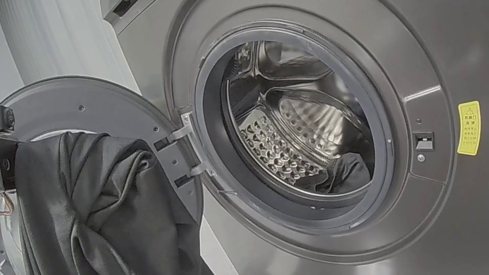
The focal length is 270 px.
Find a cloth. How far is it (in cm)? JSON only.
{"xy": [345, 173], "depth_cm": 54.8}
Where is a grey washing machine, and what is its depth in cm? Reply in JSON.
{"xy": [317, 1], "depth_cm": 24.4}
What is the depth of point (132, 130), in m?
0.41
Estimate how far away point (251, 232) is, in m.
0.55
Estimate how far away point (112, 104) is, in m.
0.39
